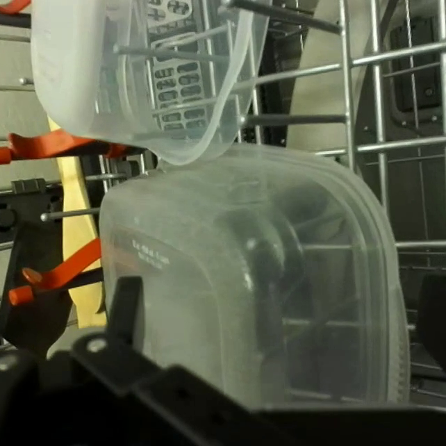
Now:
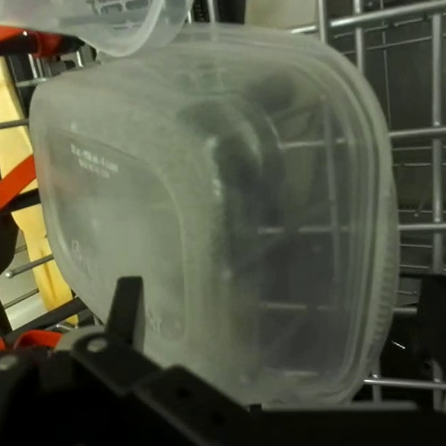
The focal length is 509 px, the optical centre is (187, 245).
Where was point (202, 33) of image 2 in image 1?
[248, 150]
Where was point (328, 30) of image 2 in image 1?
[356, 153]
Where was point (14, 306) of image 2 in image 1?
hidden
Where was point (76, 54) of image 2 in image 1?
[139, 156]
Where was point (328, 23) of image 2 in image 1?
[356, 149]
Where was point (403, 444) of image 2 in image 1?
on the gripper
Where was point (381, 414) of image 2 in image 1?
on the gripper
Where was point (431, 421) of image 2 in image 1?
on the gripper
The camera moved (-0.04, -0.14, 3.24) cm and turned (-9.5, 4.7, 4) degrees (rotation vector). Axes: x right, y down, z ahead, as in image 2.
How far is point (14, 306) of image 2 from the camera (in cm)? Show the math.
Match in image 1: hidden, so can't triangulate
Depth by eye: about 42.9 cm
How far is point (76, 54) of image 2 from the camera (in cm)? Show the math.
Match in image 1: (139, 156)
Lens distortion: small
Corrected for the turn = (139, 156) rotated by (9.5, -4.7, -4) degrees = (84, 69)
Disparity in y = 69 - 54 = 15 px
Pixels from centre = 69 - 245 = -176 px
Depth = (focal length * move down - pixels from centre * move ahead) / disparity = (509 * (-0.14) - (-176) * 3.24) / 15 = (-71.26 - (-570.24)) / 15 = 498.98 / 15 = 33.3 cm
